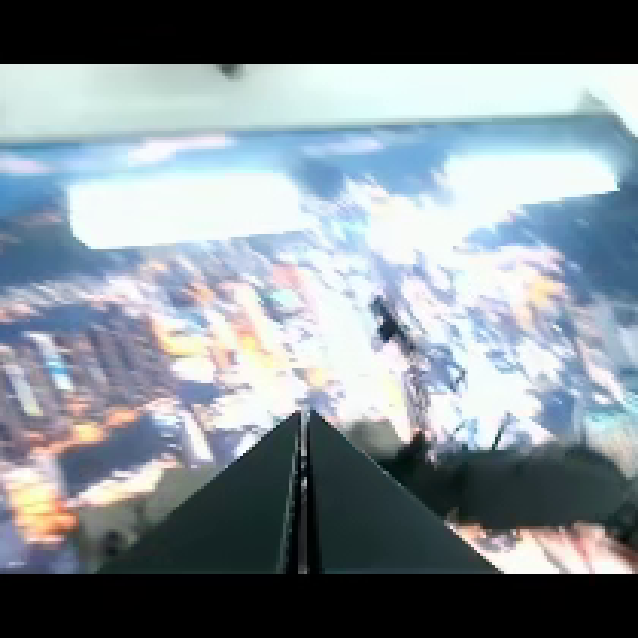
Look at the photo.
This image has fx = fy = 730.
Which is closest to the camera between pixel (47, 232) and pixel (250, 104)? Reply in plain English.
Pixel (47, 232), it seems.
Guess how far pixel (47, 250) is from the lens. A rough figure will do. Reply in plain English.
82cm.
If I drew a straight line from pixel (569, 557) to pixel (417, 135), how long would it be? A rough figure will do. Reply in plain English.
About 66cm.
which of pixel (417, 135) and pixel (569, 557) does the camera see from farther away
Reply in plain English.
Pixel (417, 135) is the more distant one.
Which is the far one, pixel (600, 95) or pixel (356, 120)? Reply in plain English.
Pixel (600, 95).
